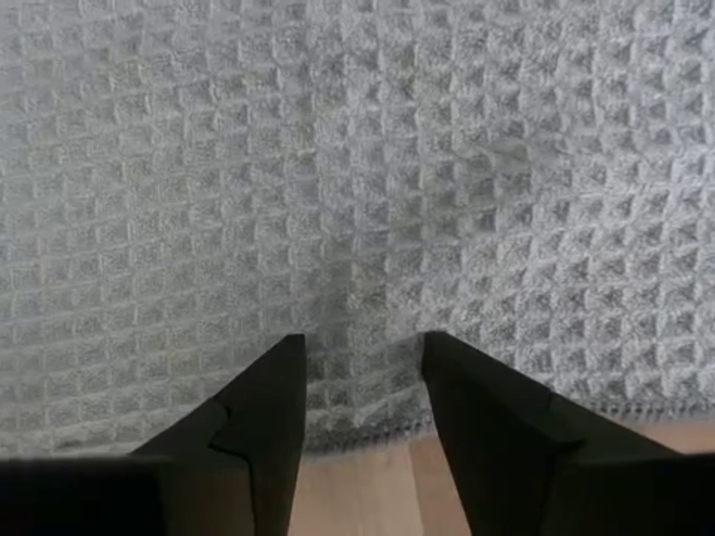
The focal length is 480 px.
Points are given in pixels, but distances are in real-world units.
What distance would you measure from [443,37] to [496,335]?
6.5cm

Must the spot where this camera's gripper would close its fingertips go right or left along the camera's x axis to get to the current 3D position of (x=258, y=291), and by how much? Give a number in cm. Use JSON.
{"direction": "left", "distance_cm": 2.6}

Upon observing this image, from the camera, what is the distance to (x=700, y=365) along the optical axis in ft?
0.358

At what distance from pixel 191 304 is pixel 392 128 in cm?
6.0

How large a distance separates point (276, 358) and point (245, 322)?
0.024m

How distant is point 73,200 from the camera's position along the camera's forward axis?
0.351 ft

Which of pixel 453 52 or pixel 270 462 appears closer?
pixel 270 462

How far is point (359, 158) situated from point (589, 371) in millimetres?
69

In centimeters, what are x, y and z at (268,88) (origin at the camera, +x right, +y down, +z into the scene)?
(-1.9, -3.9, 10.4)

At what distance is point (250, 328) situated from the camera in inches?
4.33

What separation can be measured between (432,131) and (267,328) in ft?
0.186

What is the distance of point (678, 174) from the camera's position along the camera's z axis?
0.342 feet

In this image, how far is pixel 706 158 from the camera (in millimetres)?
103

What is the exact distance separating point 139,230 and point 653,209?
0.113 m

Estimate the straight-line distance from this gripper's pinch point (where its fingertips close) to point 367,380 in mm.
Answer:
7

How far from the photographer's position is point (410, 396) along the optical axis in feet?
0.364

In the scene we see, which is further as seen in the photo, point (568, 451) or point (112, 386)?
point (112, 386)

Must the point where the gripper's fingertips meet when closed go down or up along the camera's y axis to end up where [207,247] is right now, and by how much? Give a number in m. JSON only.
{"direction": "up", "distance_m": 0.023}

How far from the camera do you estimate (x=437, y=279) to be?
107 mm

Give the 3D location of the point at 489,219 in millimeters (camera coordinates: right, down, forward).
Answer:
(28, -10, 105)

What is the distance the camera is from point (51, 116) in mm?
105

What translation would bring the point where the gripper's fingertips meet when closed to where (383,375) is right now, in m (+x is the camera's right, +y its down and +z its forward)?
(0.003, 0.006, 0.000)

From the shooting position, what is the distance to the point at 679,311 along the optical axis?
0.357 ft

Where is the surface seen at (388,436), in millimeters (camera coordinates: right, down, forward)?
(7, 39, 112)

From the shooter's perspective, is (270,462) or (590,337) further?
(590,337)
